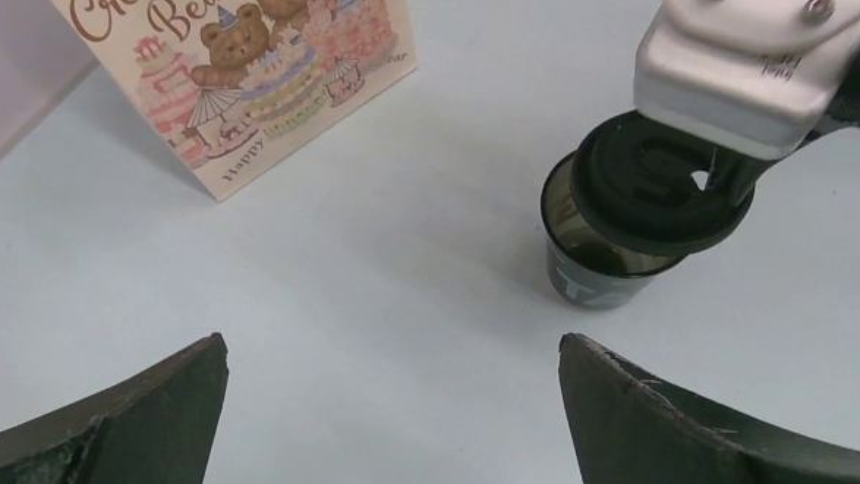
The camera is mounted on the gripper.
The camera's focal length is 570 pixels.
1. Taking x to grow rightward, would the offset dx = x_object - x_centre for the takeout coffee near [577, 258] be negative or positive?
positive
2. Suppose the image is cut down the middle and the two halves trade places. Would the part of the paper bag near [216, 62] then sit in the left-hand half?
no
